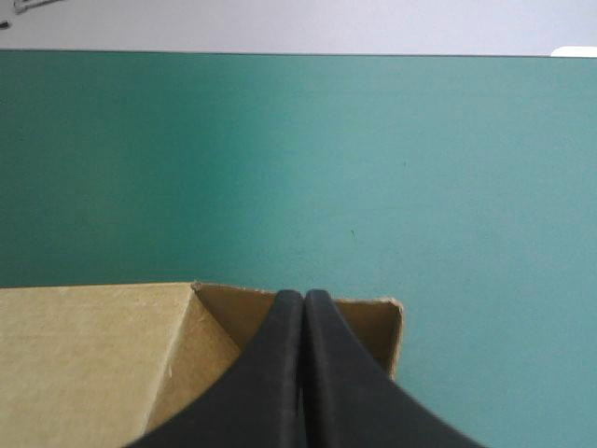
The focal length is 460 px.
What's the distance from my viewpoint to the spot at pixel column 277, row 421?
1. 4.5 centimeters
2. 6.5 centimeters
2. 6.5 centimeters
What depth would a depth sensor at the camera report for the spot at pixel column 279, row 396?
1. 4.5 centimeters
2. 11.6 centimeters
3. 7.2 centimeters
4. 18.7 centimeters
3. 7.2 centimeters
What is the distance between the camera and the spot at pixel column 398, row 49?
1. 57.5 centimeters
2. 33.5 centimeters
1. 57.5 centimeters
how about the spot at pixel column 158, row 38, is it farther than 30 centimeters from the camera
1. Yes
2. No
1. Yes
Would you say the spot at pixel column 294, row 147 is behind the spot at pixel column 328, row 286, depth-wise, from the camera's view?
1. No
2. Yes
2. Yes
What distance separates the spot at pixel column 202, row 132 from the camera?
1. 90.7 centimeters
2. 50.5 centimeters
2. 50.5 centimeters
